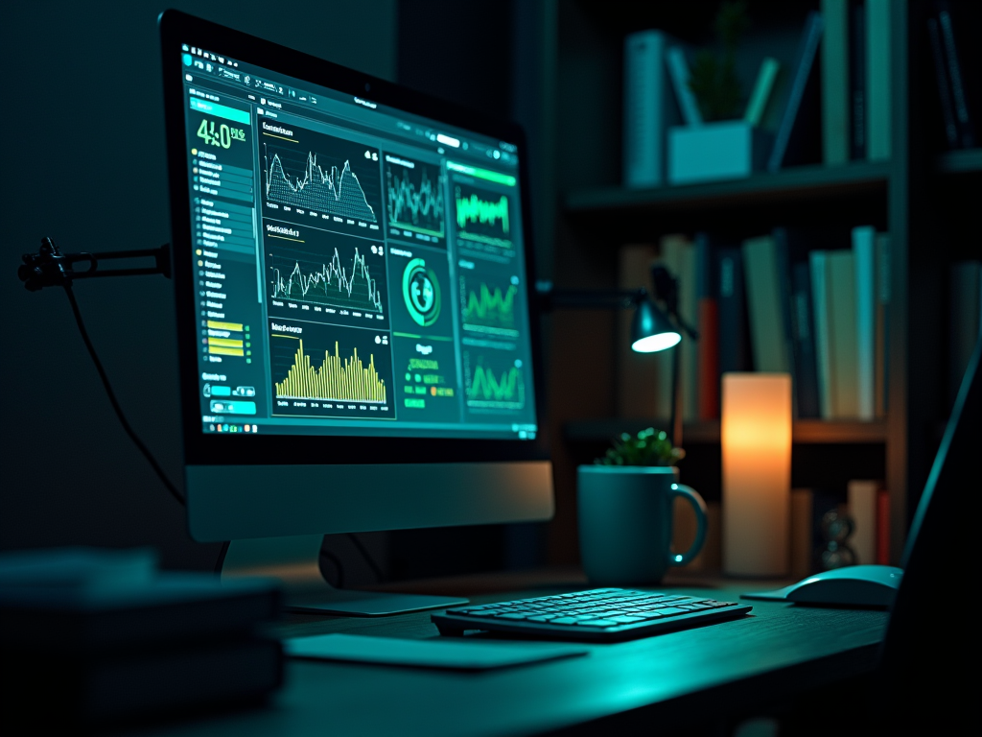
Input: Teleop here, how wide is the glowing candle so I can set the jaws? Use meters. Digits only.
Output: 0.08
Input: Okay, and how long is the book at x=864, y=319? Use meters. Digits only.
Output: 0.23
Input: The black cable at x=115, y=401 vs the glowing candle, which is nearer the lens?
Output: black cable
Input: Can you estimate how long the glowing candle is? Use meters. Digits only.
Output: 0.23
